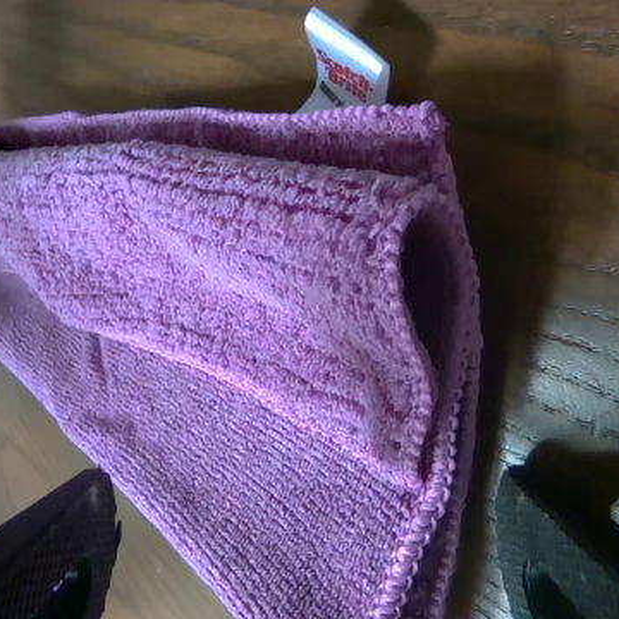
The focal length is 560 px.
**Question:** Relative to where the hand is now, is the purple cloth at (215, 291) left or right? Answer in JSON.
**Answer:** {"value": "left"}

**Question:** Seen from my wrist camera, is the purple cloth above or below my line, and how far? Measure in millimetres. Answer in JSON. Positive means down.
**Answer:** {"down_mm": -20}

**Question:** Camera-to-purple cloth range? Measure in millimetres. Answer in JSON.
**Answer:** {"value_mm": 131}

